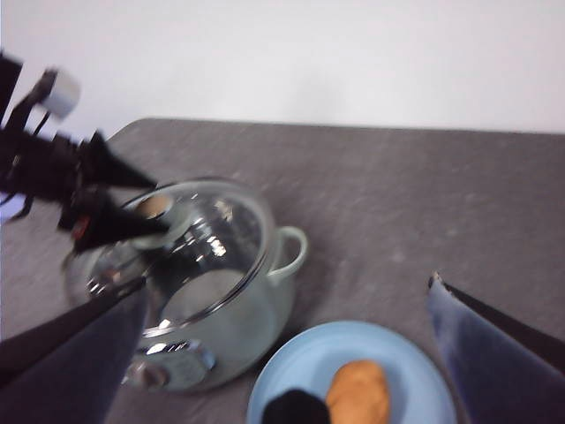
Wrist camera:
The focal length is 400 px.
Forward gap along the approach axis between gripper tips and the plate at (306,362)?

Around 24.7 centimeters.

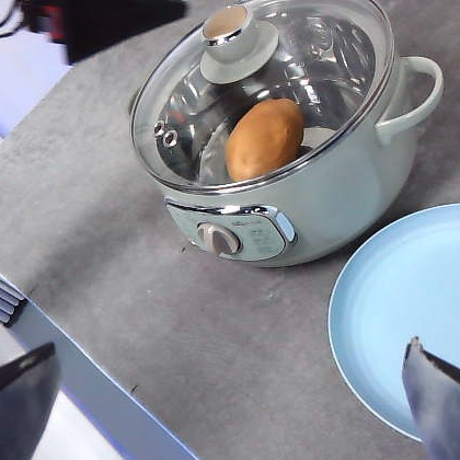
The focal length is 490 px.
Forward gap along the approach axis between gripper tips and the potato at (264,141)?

Around 33.5 centimeters.

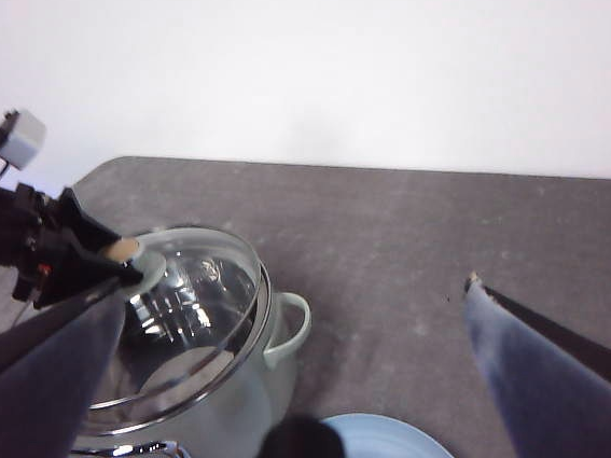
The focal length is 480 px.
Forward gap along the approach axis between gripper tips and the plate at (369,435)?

Around 22.8 centimeters.

